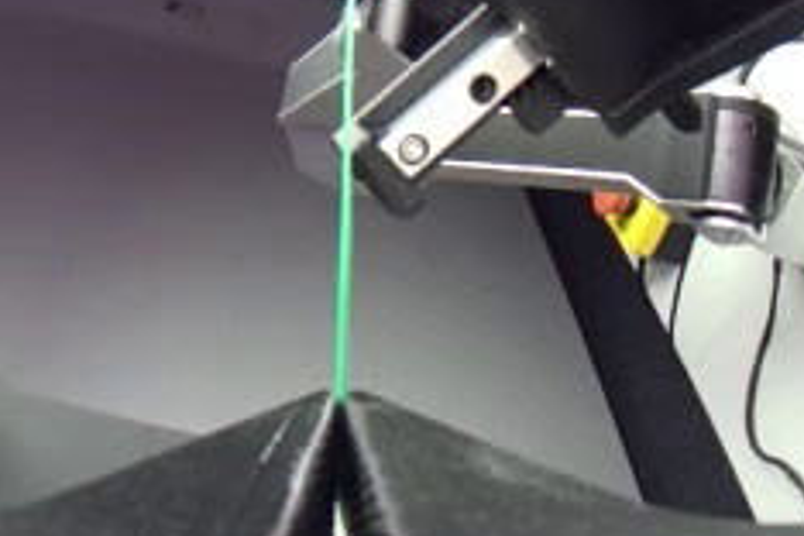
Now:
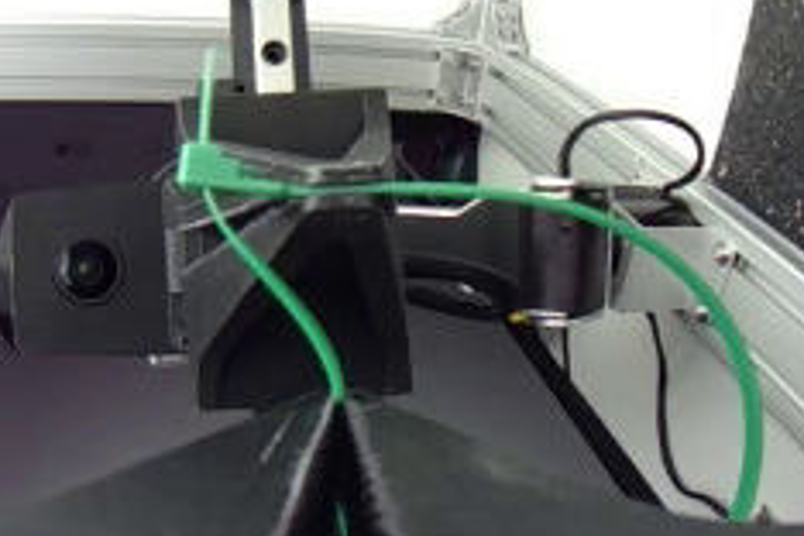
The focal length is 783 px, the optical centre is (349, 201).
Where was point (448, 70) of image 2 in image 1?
out of view
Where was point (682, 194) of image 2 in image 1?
out of view
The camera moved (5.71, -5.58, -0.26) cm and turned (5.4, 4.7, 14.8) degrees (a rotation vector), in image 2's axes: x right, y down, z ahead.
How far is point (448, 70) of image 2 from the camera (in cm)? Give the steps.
Match in image 1: out of view, so can't triangulate
Depth by eye: about 77.5 cm
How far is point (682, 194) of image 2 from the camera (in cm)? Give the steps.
Match in image 1: out of view, so can't triangulate
Depth by eye: about 46.7 cm
